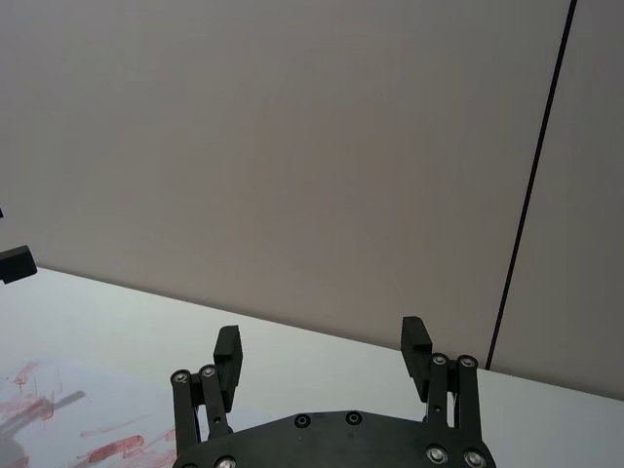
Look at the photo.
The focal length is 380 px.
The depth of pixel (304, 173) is 18.1 inches.
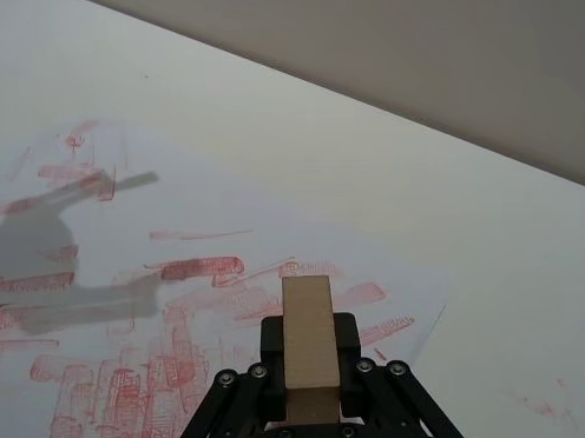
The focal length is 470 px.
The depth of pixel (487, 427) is 7.4 inches.
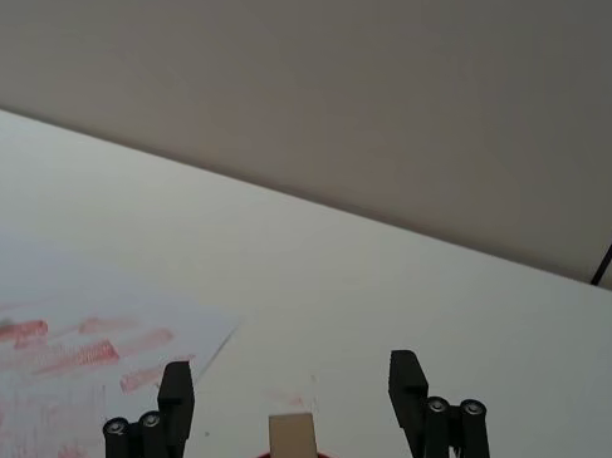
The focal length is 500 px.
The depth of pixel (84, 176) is 16.3 inches.
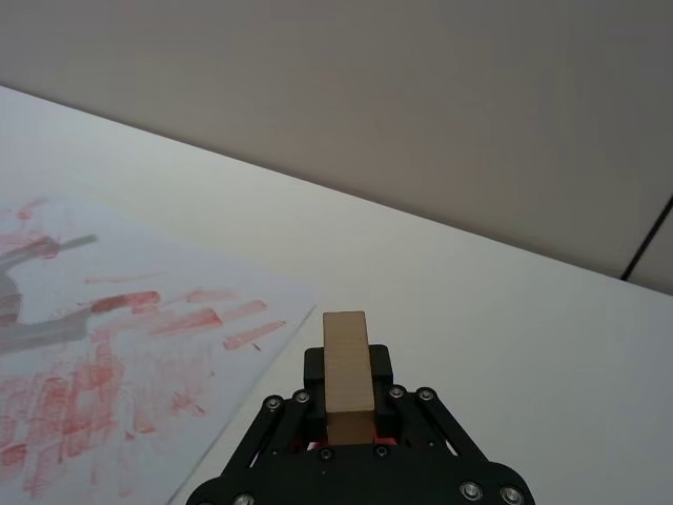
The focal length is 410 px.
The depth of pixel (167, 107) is 19.0 inches.
